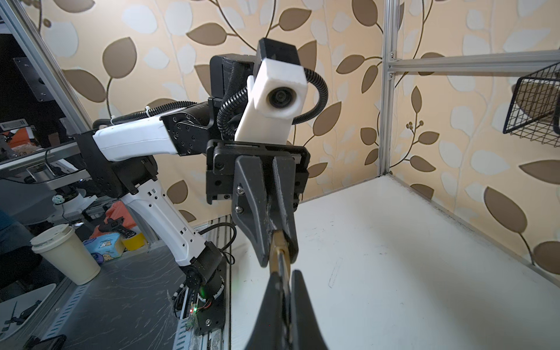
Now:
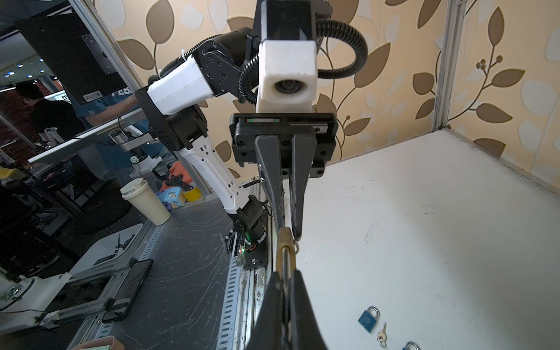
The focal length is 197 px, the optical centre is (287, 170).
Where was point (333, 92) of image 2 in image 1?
[294, 139]
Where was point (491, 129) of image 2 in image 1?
[422, 177]
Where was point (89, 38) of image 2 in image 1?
[23, 61]
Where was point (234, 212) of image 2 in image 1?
[187, 263]
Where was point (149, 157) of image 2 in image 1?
[80, 195]
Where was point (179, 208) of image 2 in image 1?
[114, 260]
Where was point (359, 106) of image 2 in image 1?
[317, 152]
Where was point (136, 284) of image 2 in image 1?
out of view
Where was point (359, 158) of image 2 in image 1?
[318, 200]
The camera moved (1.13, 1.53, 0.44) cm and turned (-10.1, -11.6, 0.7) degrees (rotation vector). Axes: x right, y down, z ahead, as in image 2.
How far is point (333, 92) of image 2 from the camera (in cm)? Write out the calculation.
Match in image 1: (294, 139)
Lens distortion: small, but non-square pixels can throw off triangulation
Estimated depth ≈ 72.0 cm
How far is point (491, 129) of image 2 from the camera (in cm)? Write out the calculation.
Match in image 1: (422, 177)
Lens distortion: small
With the camera's turn undone = (422, 177) rotated by (10.1, 11.6, -0.7) degrees = (493, 138)
Shift in y = 138 - 129 = 9 px, too small to triangulate
Estimated depth ≈ 60.9 cm
